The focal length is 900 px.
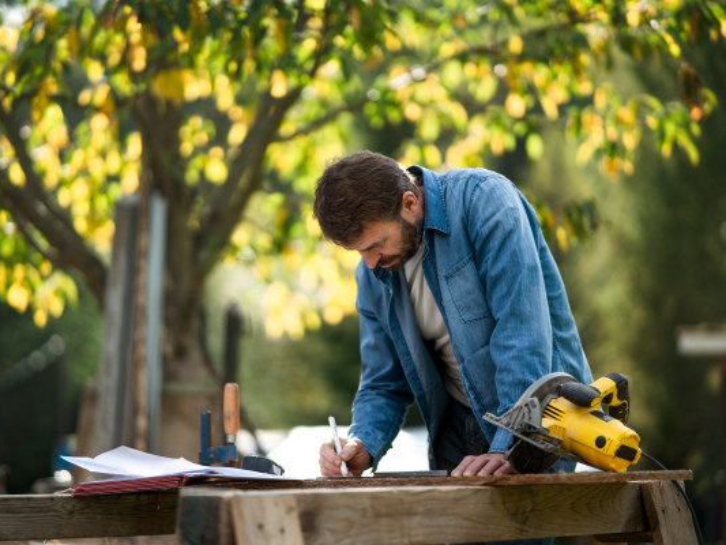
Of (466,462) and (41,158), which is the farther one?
(41,158)

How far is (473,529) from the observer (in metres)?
1.37

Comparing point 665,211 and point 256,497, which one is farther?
point 665,211

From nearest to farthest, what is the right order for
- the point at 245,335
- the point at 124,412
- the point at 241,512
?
1. the point at 241,512
2. the point at 124,412
3. the point at 245,335

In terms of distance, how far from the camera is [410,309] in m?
2.12

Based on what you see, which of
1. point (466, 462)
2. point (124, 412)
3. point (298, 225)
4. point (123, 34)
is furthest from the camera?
point (298, 225)

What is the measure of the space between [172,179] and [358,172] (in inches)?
112

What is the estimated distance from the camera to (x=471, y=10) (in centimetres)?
519

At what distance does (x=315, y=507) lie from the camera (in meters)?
1.22

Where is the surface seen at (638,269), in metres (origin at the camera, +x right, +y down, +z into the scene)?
(2.81, -0.03, 9.19)

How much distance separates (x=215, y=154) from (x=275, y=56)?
3.93 feet

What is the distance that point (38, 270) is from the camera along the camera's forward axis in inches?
206

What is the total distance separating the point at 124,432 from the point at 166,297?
83cm

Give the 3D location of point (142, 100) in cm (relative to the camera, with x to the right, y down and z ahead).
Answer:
(-114, -89, 461)

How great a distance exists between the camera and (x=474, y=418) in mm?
2138

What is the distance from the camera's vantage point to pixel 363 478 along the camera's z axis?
165 cm

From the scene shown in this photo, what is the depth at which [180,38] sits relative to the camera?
371cm

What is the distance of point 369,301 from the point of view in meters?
2.25

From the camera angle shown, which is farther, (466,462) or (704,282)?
(704,282)

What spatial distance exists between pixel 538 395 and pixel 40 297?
15.3 feet

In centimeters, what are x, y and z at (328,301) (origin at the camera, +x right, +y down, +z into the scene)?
(-21, 18, 564)

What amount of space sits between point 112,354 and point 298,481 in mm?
2852

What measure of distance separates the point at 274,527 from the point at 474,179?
1.05 metres
